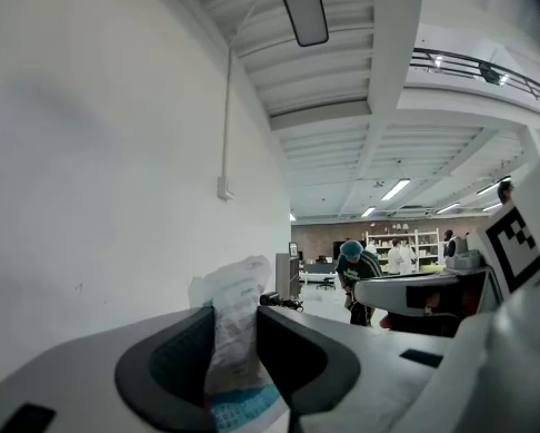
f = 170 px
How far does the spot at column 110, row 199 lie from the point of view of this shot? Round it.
26 cm
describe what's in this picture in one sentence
A gripper with black jaws is holding a clear plastic packet with some blue at the bottom next to a white wall, with people and shelves further back in a large room.
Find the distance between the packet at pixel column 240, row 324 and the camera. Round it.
10 cm
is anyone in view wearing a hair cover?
yes, a blue-green one
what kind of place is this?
large indoor lab or workshop space
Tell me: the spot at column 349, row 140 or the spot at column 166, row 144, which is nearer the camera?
The spot at column 166, row 144
